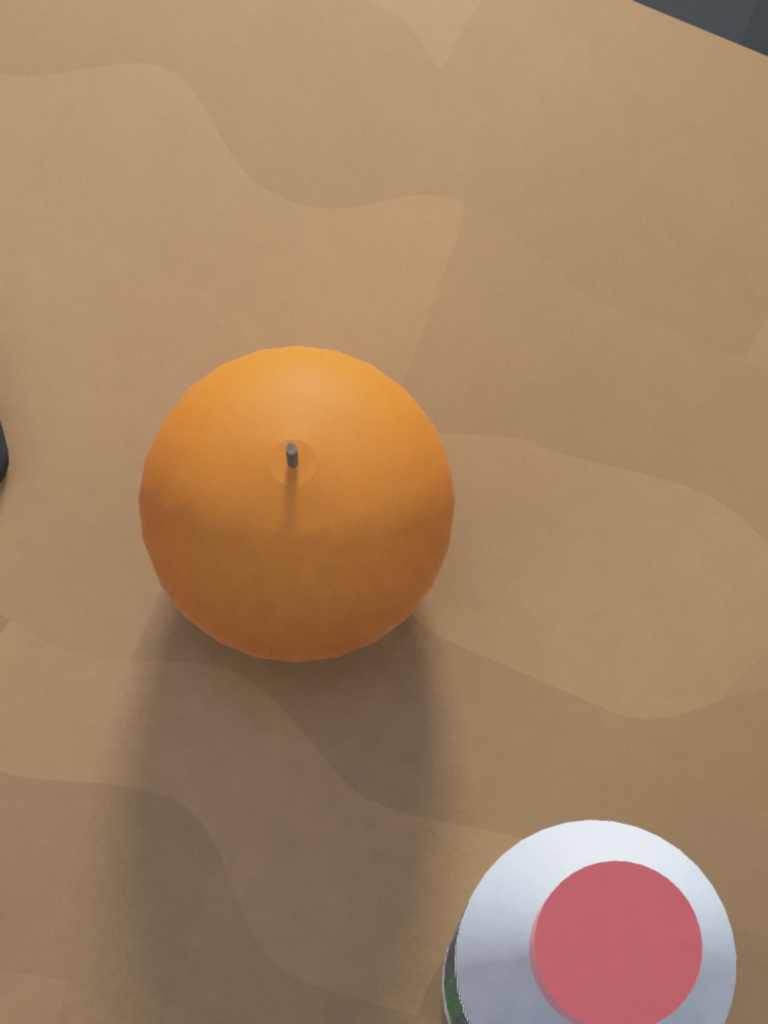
### Give the depth of the bottle at x=591, y=935 relative to the camera. Answer in cm.
approximately 39.3 cm

### I'd like the distance from the camera to pixel x=35, y=706. Answer in cm.
approximately 52.8 cm

### Measure how far pixel x=289, y=225 and the bottle at x=591, y=935 are from each other. Answer in cm.
approximately 23.3 cm

### Compute the depth of pixel x=289, y=225 in camera coordinates. Answer in cm.
approximately 56.2 cm

### closer to camera: pixel x=522, y=881 or pixel x=744, y=919?
pixel x=522, y=881

### What's the depth to pixel x=627, y=903, in cm?
approximately 39.4 cm

### Guess how far pixel x=333, y=497 is from the lens. Answer in cm.
approximately 47.4 cm

